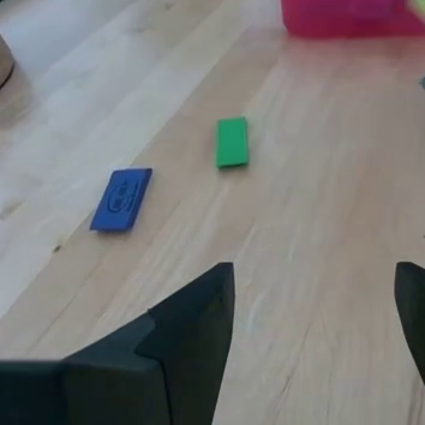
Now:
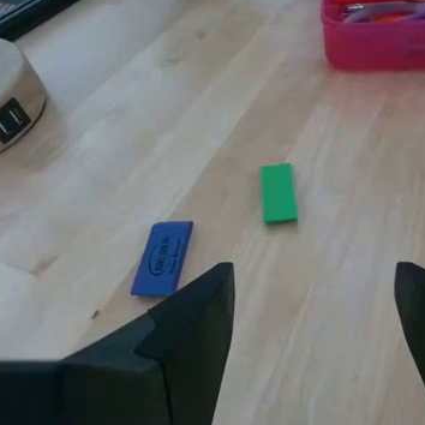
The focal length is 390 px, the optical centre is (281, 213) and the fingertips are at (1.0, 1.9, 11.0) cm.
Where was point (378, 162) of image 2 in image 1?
[327, 116]
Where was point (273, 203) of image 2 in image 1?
[227, 151]
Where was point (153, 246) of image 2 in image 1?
[112, 189]
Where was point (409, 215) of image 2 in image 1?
[351, 159]
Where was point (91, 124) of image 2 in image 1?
[57, 87]
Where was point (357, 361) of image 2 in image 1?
[293, 280]
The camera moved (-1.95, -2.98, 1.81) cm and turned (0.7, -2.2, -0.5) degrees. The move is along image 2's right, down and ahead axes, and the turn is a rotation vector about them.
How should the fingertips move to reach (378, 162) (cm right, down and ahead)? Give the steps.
Match in image 1: (327, 116)
Lens distortion: small
Without the rotation = (327, 116) rotated by (-0.7, 2.2, 0.5) degrees = (343, 121)
Parallax in y = 121 - 162 = -41 px
Pixels from centre = 121 - 213 = -92 px
Depth = (focal length * move down - pixels from centre * move ahead) / parallax = (390 * (-2.98) - (-92) * 1.81) / (-41) = (-1162.2 - (-166.52)) / (-41) = -995.68 / (-41) = 24.3 cm
Right of the camera = (x - centre x) * depth / focal length = (378 - 281) * 24.3 / 390 = 6.0 cm
Down from the camera = (y - centre y) * depth / focal length = (162 - 213) * 24.3 / 390 = -3.2 cm
From the fingertips = (right, down, depth) - fingertips = (6.0, -3.2, 24.3) - (1.0, 1.9, 11.0) = (5.0, -5.1, 13.3) cm
If I closed now, would that point be between the fingertips? no
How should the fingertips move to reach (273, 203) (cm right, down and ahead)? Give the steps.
Match in image 1: (227, 151)
Lens distortion: small
Without the rotation = (227, 151) rotated by (-0.7, 2.2, 0.5) degrees = (243, 156)
Parallax in y = 156 - 203 = -47 px
Pixels from centre = 156 - 213 = -57 px
Depth = (focal length * move down - pixels from centre * move ahead) / parallax = (390 * (-2.98) - (-57) * 1.81) / (-47) = (-1162.2 - (-103.17)) / (-47) = -1059.03 / (-47) = 22.5 cm
Right of the camera = (x - centre x) * depth / focal length = (273 - 281) * 22.5 / 390 = -0.5 cm
Down from the camera = (y - centre y) * depth / focal length = (203 - 213) * 22.5 / 390 = -0.6 cm
From the fingertips = (right, down, depth) - fingertips = (-0.5, -0.6, 22.5) - (1.0, 1.9, 11.0) = (-1.5, -2.5, 11.5) cm
If I closed now, would that point be between the fingertips? no
